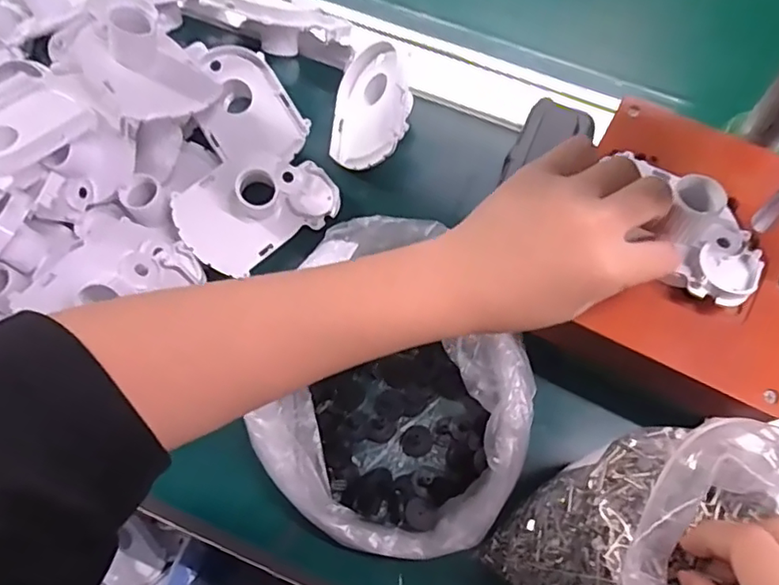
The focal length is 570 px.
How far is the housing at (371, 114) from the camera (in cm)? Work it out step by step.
Edges: (385, 41), (361, 171)
Actual size ≈ 9.2 cm
Size in the image = √((385 − 361)² + (171 − 41)²) = 132 px
Distance from the camera = focal length × actual size / size in the image = 570 × 9.2 / 132 = 39.7 cm
